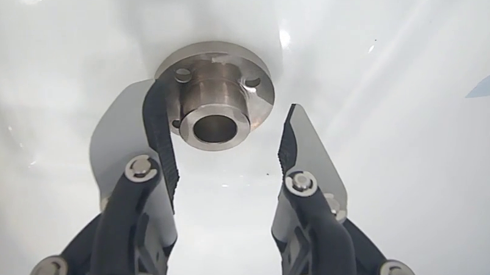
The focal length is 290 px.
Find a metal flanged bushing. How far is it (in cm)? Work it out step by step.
Pixel: (218, 86)
Edges: (202, 42), (234, 145)
Size in pixels = sqrt((234 - 202)^2 + (145 - 42)^2) = 108 px
Real size ≈ 5.0 cm
Distance from the camera = focal length * real size / size in pixels = 290 * 5.0 / 108 = 13.4 cm
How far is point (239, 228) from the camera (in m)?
0.26
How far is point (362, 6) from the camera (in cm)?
11.5
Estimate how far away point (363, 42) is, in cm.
12.7
